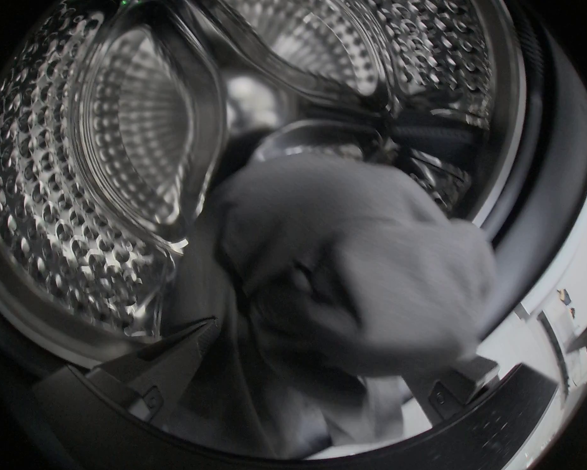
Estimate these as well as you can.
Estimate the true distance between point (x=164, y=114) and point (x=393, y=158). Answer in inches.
The distance is about 14.2 inches.
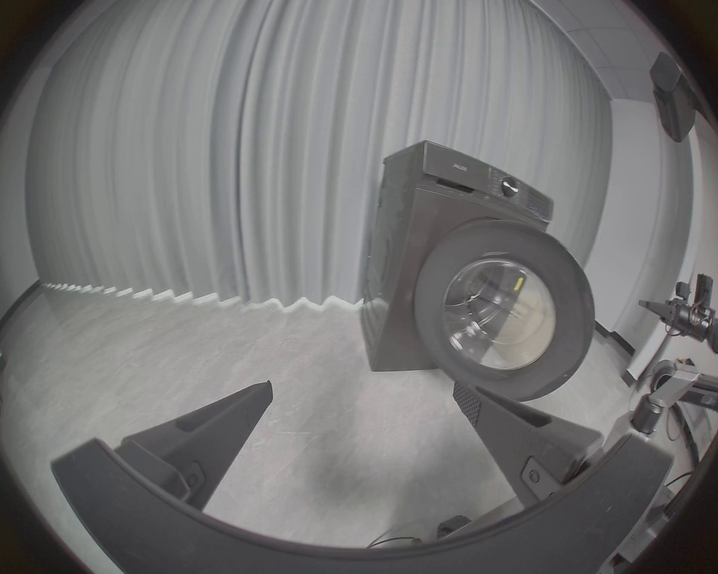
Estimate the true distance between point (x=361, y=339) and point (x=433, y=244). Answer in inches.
The distance is about 24.5 inches.
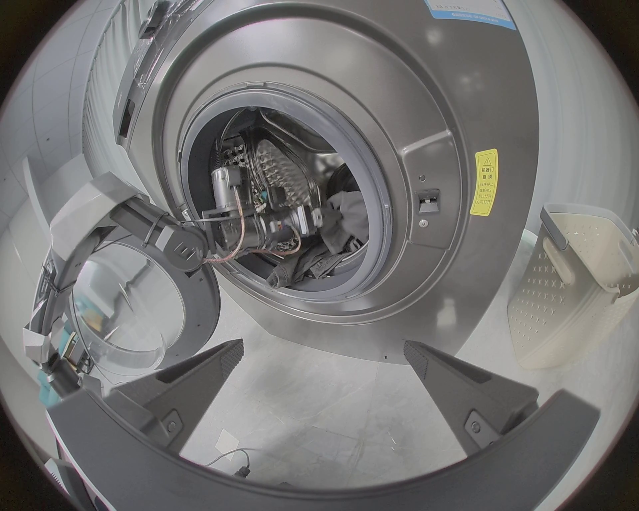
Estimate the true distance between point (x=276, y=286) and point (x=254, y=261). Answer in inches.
The distance is about 3.0 inches.
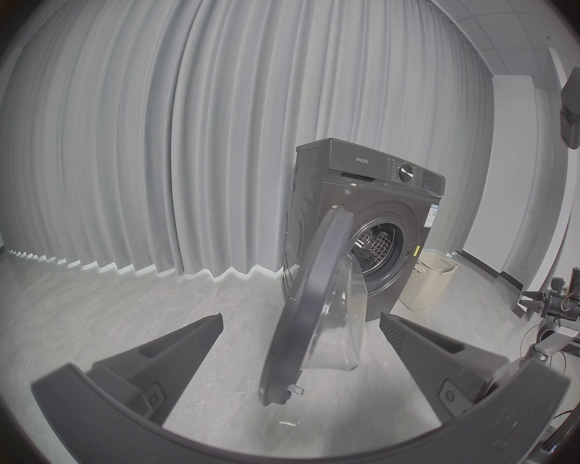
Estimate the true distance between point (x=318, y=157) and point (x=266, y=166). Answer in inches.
The distance is about 19.3 inches.
